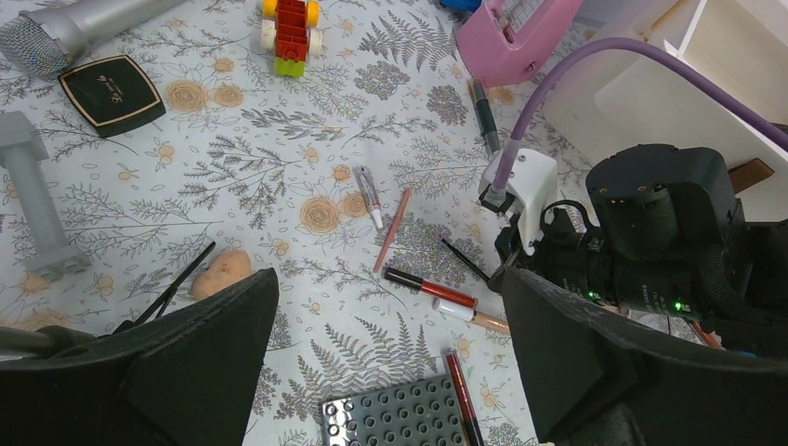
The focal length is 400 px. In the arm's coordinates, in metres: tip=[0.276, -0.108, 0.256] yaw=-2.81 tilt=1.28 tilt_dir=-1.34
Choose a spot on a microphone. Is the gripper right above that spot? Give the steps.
Microphone: pixel (50, 34)
Where the gripper would land: (304, 344)
Error right in the picture ≈ -0.243 m
Error up in the picture ≈ 0.240 m
Picture right, in the arm's axes = (cos(yaw), sin(yaw)) = (cos(-2.81), sin(-2.81)) = (-0.946, -0.326)
Picture up, in the arm's axes = (-sin(yaw), cos(yaw)) = (0.326, -0.946)
Move = error right · picture right + error up · picture up = -0.243 · (-0.946, -0.326) + 0.240 · (0.326, -0.946) = (0.308, -0.148) m
New position = tip + move = (0.276, -0.108) + (0.308, -0.148) = (0.584, -0.256) m
Distance to move = √(0.308² + (-0.148)²) = 0.342 m
Lined up (within 0.02 m)? 0.342 ≥ 0.02, so no
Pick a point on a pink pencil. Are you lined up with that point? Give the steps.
Pink pencil: pixel (406, 194)
Where the gripper would land: (304, 344)
Error right in the picture ≈ 0.097 m
Error up in the picture ≈ 0.164 m
Picture right, in the arm's axes = (cos(yaw), sin(yaw)) = (cos(-2.81), sin(-2.81)) = (-0.946, -0.326)
Picture up, in the arm's axes = (-sin(yaw), cos(yaw)) = (0.326, -0.946)
Move = error right · picture right + error up · picture up = 0.097 · (-0.946, -0.326) + 0.164 · (0.326, -0.946) = (-0.038, -0.187) m
New position = tip + move = (0.276, -0.108) + (-0.038, -0.187) = (0.238, -0.295) m
Distance to move = √((-0.038)² + (-0.187)²) = 0.191 m
Lined up (within 0.02 m)? 0.191 ≥ 0.02, so no
